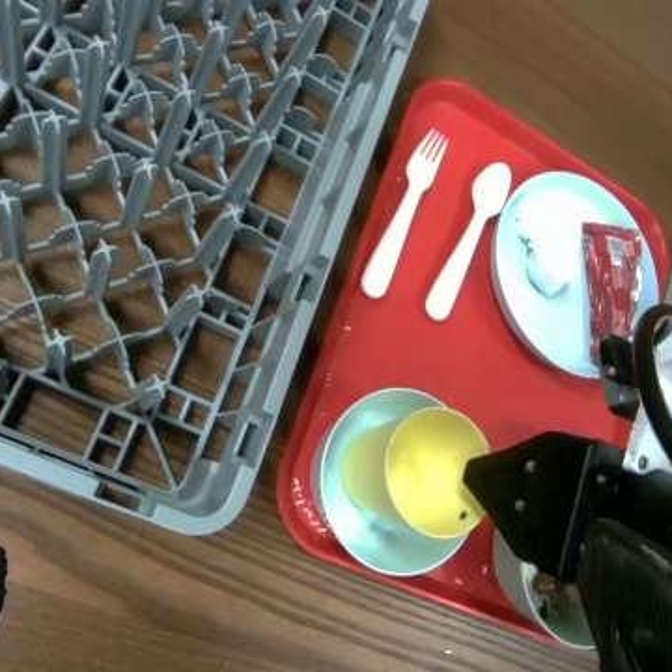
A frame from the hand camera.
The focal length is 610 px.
Measured from the fingertips, the yellow cup is 10 inches away.
